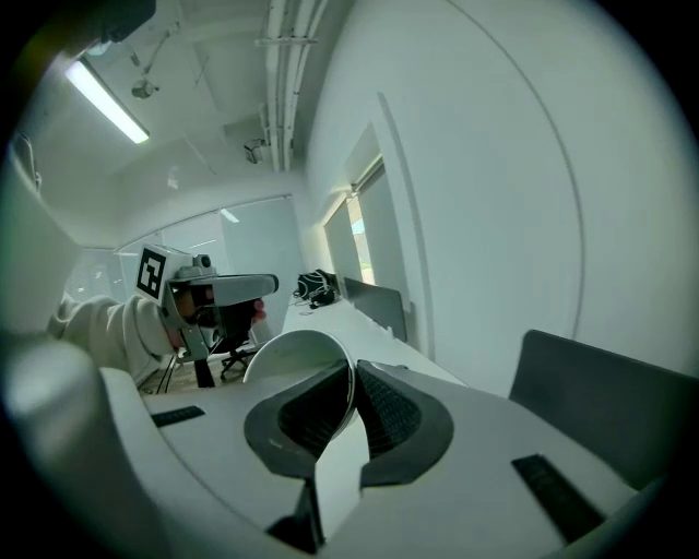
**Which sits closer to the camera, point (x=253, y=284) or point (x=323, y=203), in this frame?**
point (x=253, y=284)

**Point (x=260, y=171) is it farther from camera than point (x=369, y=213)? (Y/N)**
Y

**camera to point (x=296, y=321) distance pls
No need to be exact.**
4 feet

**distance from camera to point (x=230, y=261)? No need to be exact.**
7 feet

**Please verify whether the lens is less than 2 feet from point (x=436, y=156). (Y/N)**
Y

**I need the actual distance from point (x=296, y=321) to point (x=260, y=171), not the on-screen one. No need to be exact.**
9 feet

